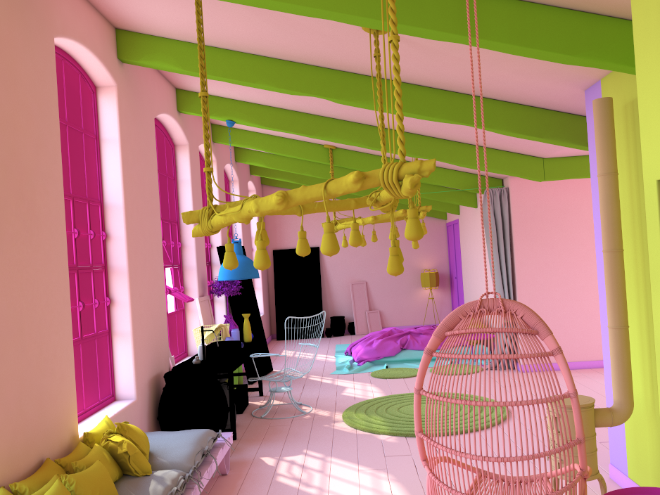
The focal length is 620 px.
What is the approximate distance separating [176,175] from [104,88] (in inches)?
104

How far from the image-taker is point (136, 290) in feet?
19.2

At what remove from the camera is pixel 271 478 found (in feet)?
17.7

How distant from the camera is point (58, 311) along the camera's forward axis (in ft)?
13.9

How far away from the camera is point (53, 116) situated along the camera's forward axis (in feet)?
14.4

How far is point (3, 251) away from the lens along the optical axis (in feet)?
11.9

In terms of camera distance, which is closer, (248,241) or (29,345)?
(29,345)

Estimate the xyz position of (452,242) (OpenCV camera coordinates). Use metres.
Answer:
(2.87, -0.11, 14.60)

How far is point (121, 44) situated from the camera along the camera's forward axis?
18.9 ft

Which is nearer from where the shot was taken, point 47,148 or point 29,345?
point 29,345

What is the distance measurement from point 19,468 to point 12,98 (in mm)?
2229

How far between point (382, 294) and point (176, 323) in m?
8.17

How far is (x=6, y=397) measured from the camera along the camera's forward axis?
355 centimetres

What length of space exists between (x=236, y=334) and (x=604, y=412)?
5258 mm

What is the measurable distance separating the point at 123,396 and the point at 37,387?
1833 mm

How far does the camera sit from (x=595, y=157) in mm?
4853

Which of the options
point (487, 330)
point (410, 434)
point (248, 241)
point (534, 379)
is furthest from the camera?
point (248, 241)

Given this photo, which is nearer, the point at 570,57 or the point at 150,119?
the point at 570,57

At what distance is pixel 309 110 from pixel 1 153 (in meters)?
4.41

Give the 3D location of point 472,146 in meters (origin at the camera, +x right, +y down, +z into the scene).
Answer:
(1.75, -1.24, 7.68)

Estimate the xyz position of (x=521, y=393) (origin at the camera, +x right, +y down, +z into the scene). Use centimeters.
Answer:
(90, 69, 293)

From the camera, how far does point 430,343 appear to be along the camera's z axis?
321 cm

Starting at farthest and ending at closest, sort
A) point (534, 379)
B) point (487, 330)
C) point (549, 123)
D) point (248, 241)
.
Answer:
point (248, 241) > point (534, 379) > point (549, 123) > point (487, 330)
